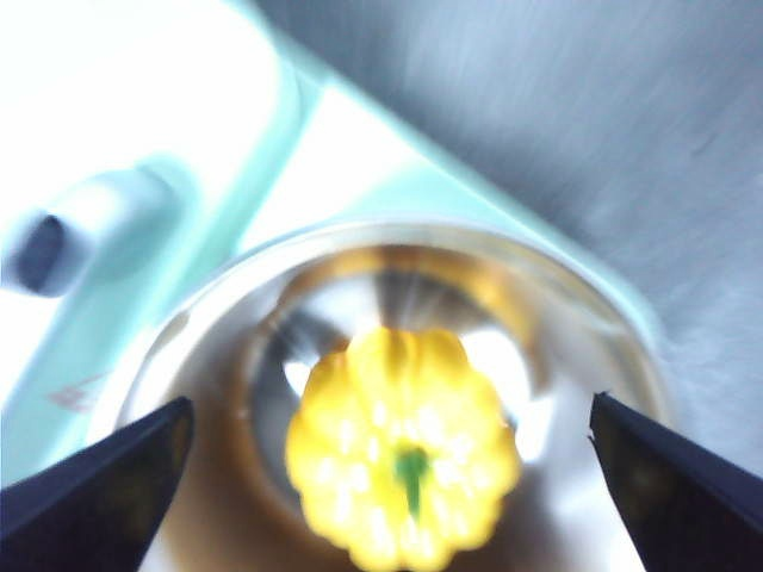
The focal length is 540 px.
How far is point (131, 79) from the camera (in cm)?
17.2
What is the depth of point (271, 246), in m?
0.16
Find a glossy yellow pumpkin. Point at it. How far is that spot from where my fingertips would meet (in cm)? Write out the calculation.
Where the fingertips would meet: at (395, 413), depth ≈ 12.3 cm
Glossy yellow pumpkin: at (404, 447), depth ≈ 16.9 cm
Forward = object depth − fingertip depth = 16.9 − 12.3 = 4.6 cm
Right of the fingertips ≈ 0.3 cm
Down from the fingertips ≈ 2.2 cm
Straight-line distance = √(forward² + right² + down²) = √(4.6² + 0.3² + 2.2²) = 5.1 cm
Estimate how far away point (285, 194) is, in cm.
19.3
